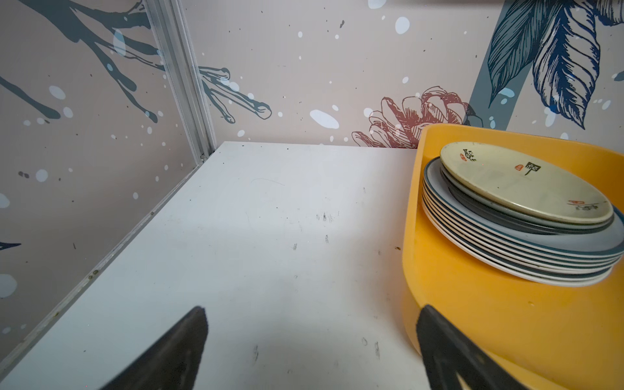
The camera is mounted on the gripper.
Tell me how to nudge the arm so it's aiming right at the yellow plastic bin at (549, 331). 204mm right / 95mm down
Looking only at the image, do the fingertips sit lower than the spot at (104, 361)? No
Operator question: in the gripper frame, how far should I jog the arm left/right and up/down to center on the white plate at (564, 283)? 226mm right / 68mm down
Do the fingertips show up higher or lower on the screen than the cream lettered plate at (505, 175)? Lower
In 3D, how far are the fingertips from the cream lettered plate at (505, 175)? About 310mm
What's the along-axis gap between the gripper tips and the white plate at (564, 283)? About 74mm
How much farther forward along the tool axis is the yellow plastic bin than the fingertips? About 52mm
